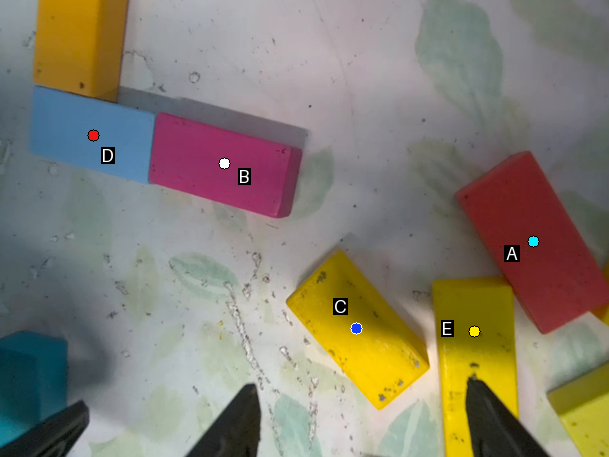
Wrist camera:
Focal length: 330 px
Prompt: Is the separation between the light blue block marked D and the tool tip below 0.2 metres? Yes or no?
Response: Yes

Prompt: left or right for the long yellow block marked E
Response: Right, that's it.

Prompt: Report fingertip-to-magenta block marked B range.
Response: Something like 0.10 metres.

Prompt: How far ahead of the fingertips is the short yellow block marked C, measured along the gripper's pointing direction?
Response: Roughly 0.04 metres ahead of the tips.

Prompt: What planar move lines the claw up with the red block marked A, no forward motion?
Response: Just 0.07 metres to the right and 0.02 metres up.

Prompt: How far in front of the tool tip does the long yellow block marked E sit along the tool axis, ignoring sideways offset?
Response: Looks like 0.03 metres.

